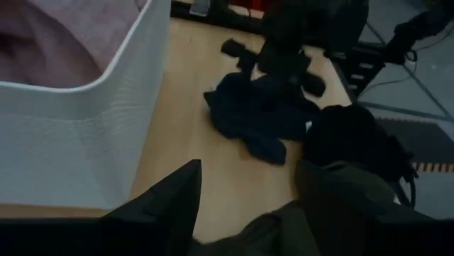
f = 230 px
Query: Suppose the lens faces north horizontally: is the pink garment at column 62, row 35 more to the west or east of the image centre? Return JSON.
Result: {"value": "west"}
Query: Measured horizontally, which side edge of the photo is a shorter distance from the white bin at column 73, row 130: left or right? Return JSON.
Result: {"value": "left"}
